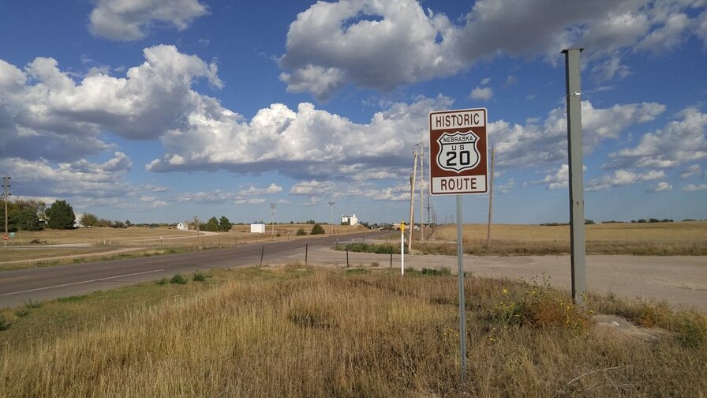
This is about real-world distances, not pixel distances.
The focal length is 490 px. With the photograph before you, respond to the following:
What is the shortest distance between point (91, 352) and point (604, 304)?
391 inches

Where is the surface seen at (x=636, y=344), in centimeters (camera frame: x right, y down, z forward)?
(373, 192, 641)

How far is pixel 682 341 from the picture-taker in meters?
6.67

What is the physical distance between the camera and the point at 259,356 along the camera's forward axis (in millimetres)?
6383

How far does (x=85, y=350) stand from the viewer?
635cm

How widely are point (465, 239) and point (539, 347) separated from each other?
212ft

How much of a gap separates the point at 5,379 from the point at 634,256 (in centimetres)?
4283

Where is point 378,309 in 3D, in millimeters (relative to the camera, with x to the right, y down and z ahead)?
(466, 2080, 9117)

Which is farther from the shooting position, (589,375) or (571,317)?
(571,317)

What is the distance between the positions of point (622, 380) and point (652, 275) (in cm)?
2265

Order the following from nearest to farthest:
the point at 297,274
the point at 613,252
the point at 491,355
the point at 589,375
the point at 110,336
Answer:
the point at 589,375 < the point at 491,355 < the point at 110,336 < the point at 297,274 < the point at 613,252

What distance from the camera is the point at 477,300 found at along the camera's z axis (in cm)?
1108

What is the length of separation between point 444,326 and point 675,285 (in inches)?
667

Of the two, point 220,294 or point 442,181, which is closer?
point 442,181

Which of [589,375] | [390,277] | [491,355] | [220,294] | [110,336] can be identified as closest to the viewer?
[589,375]

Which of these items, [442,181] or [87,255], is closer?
[442,181]

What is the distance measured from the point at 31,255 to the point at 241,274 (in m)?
30.9

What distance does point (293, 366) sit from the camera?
18.6 feet

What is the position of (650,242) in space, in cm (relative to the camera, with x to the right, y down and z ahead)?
(3410, 494, 5578)

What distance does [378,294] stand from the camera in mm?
11648

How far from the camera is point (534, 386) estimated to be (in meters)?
4.59

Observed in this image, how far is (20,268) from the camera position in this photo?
1192 inches

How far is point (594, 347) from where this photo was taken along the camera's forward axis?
620cm
